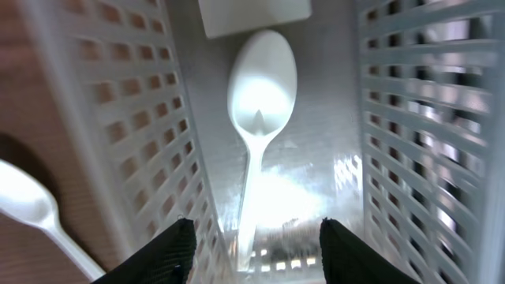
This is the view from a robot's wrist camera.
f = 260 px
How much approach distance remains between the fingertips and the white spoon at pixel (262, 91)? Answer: Approximately 6.7 cm.
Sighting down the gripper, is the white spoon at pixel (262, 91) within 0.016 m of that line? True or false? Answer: False.
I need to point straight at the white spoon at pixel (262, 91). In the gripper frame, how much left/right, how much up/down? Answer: 0.5 cm to the right, 3.6 cm up.
